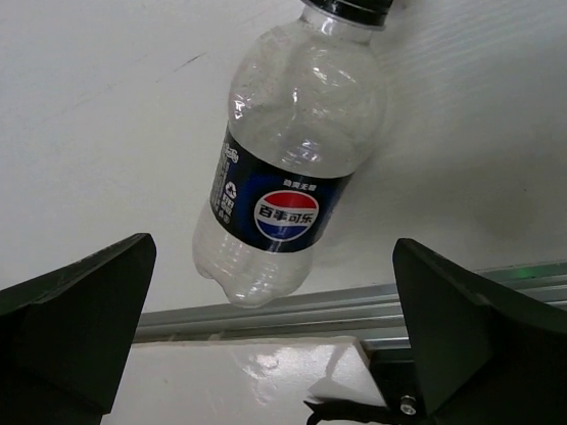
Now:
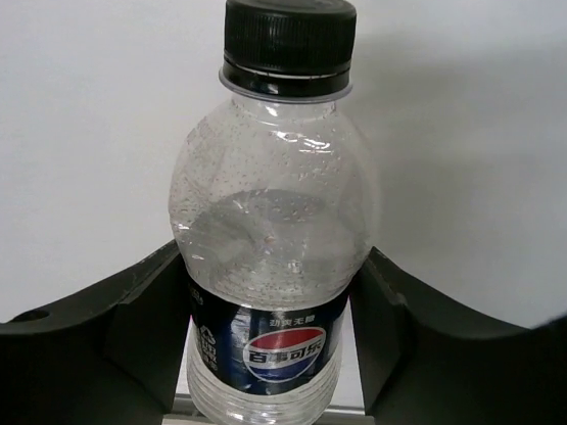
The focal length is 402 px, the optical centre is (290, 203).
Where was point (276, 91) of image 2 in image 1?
moved
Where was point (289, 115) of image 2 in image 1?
moved
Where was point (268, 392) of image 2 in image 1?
moved
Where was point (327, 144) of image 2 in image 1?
moved
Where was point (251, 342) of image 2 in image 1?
moved
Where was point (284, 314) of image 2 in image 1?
moved
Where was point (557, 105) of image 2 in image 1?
out of view
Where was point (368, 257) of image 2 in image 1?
on the gripper
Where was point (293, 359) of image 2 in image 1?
moved
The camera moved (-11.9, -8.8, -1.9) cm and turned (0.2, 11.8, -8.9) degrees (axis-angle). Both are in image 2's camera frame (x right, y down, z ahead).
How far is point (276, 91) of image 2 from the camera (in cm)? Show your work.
Match in image 1: it moved, so can't triangulate
Estimated depth ≈ 9.0 cm
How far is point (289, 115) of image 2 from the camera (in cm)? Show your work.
Match in image 1: it moved, so can't triangulate
Estimated depth ≈ 9.5 cm
